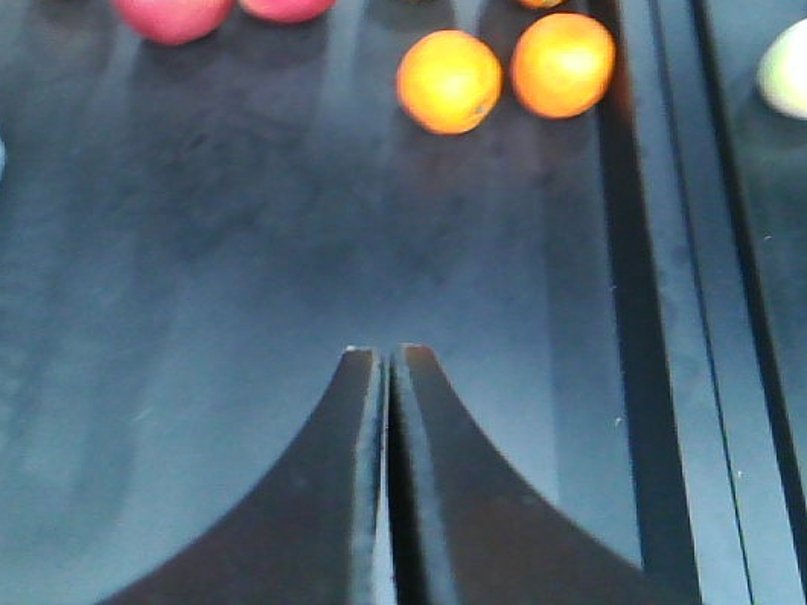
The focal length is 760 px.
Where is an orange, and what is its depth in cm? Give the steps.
Position in the image: (562, 60)
Endpoints: (562, 12), (562, 116)
Size in pixels = 116 − 12 = 104 px
Physical size ≈ 7.6 cm
Distance = focal length × physical size ÷ size in pixels = 760 × 7.6 ÷ 104 = 55.5 cm
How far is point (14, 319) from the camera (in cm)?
48.6
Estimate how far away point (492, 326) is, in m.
0.50
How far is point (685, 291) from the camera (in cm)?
44.7
